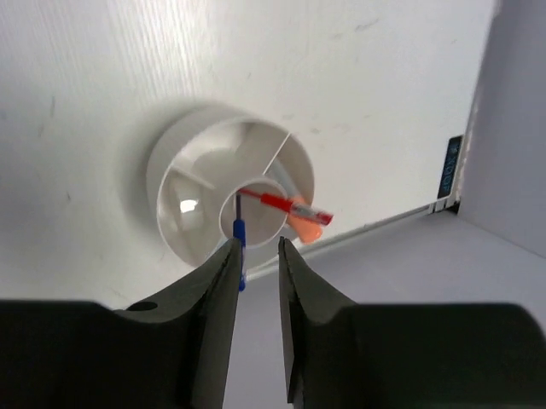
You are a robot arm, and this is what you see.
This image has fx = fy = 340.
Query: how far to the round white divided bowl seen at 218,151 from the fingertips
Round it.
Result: It's 20cm.
